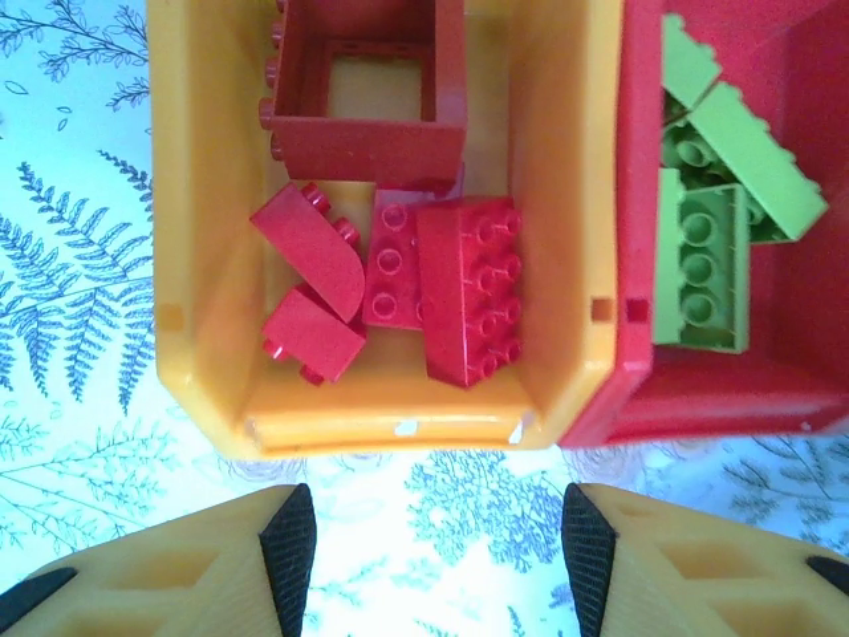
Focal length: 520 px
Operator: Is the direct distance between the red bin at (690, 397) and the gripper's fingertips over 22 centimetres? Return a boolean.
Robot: false
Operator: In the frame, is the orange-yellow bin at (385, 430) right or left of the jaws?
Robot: left
